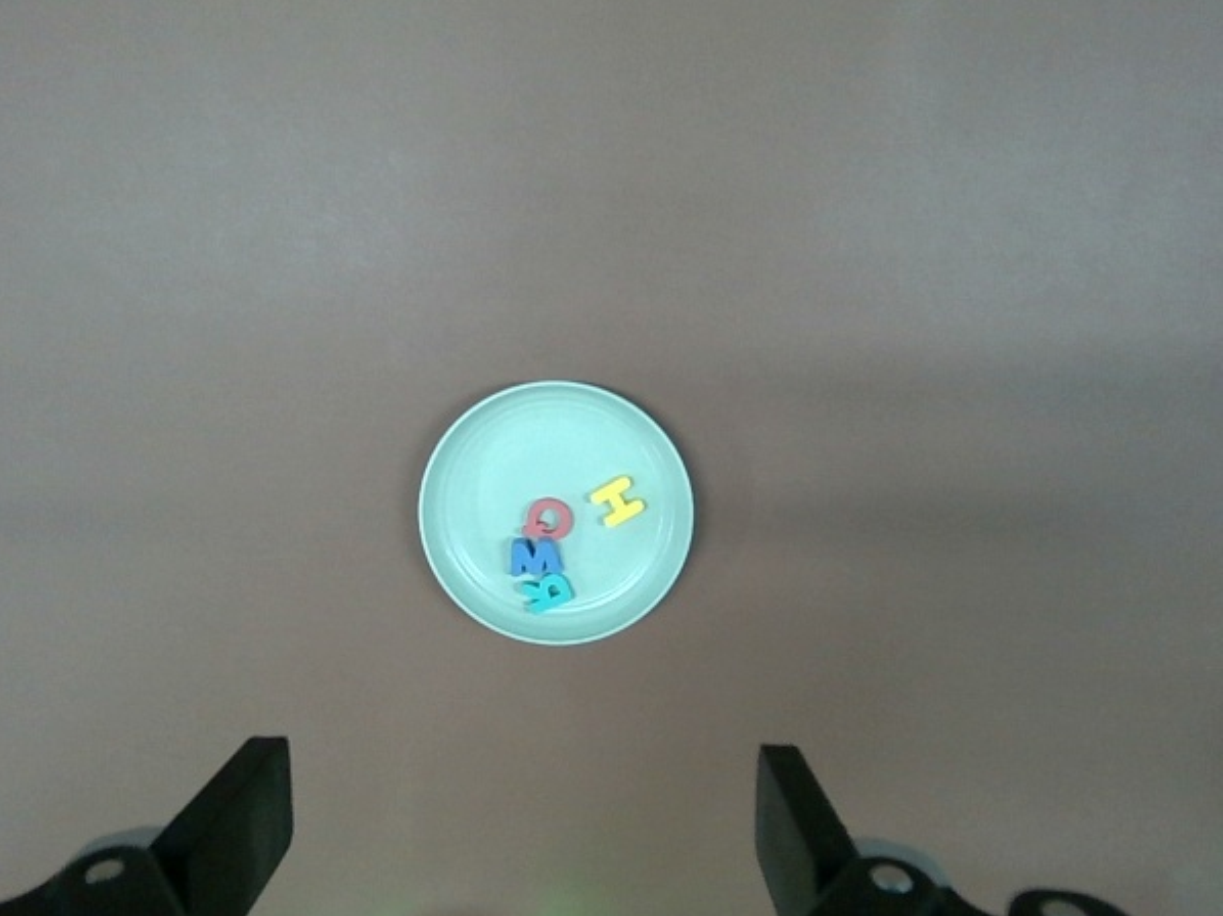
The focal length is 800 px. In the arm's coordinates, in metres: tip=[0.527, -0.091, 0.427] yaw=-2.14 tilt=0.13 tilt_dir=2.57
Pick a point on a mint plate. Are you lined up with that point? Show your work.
Mint plate: pixel (469, 467)
Where the gripper would land: (560, 444)
Error right in the picture ≈ -0.069 m
Error up in the picture ≈ -0.015 m
Picture right, in the arm's axes = (cos(yaw), sin(yaw)) = (cos(-2.14), sin(-2.14)) = (-0.539, -0.842)
Picture up, in the arm's axes = (-sin(yaw), cos(yaw)) = (0.842, -0.539)
Move = error right × picture right + error up × picture up = -0.069 × (-0.539, -0.842) + (-0.015) × (0.842, -0.539) = (0.025, 0.066) m
Target = tip + move = (0.527, -0.091) + (0.025, 0.066) = (0.552, -0.025) m
Distance to move = √(0.025² + 0.066²) = 0.071 m
Lined up (within 0.02 m)? 0.071 ≥ 0.02, so no
